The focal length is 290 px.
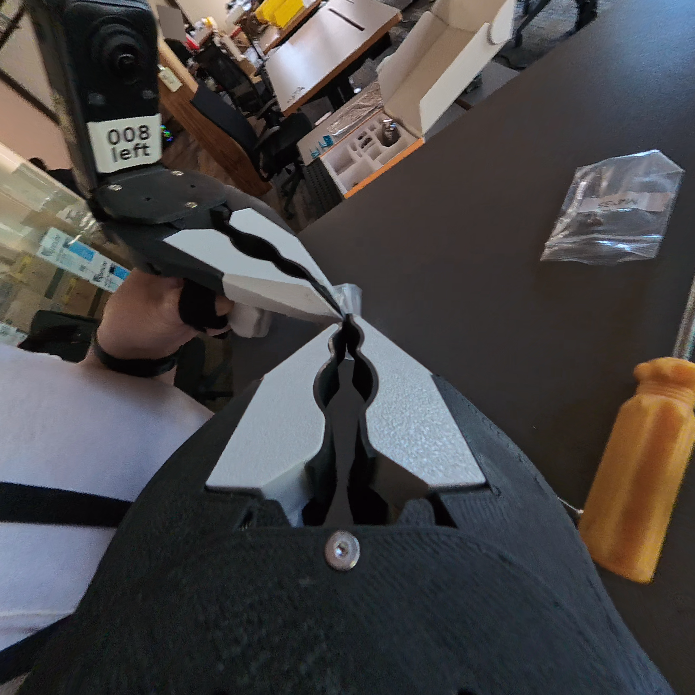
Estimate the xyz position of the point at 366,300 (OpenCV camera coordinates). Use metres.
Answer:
(0.013, -0.031, 0.192)

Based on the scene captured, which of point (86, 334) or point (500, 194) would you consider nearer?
point (500, 194)

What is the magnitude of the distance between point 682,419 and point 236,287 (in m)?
0.176

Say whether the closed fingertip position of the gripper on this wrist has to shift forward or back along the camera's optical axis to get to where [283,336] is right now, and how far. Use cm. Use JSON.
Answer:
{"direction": "forward", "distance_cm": 6.4}

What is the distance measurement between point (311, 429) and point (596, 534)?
0.092m

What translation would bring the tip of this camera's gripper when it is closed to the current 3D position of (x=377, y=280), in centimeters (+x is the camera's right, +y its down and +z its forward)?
(2.1, -3.1, 4.1)

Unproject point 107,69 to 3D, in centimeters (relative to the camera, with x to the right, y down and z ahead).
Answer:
(-10.8, -12.5, 13.1)

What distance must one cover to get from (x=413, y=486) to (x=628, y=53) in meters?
0.276

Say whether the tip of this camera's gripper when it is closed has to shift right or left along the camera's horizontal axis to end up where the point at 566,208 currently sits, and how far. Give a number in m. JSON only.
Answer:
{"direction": "right", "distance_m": 0.114}

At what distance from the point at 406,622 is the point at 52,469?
190 millimetres

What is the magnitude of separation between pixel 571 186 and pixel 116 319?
0.935 ft

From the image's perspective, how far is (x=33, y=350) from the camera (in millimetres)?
1418

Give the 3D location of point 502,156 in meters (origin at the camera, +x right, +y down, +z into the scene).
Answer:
(0.099, -0.122, 0.186)

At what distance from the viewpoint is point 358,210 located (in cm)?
23.7

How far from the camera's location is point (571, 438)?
111 mm

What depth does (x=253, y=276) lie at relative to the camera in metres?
0.148

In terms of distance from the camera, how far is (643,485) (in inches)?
3.39

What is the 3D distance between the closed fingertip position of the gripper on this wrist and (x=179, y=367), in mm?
1649

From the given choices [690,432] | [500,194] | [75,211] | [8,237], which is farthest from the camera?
[75,211]

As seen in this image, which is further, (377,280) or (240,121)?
(240,121)

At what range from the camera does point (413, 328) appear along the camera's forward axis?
0.543 ft

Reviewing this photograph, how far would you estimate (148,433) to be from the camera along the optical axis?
18.9 centimetres

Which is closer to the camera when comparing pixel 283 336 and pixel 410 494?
pixel 410 494

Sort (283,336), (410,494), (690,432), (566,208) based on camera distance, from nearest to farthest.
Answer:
(410,494) < (690,432) < (566,208) < (283,336)

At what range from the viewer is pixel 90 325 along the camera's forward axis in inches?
62.22

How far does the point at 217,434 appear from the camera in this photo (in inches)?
3.00
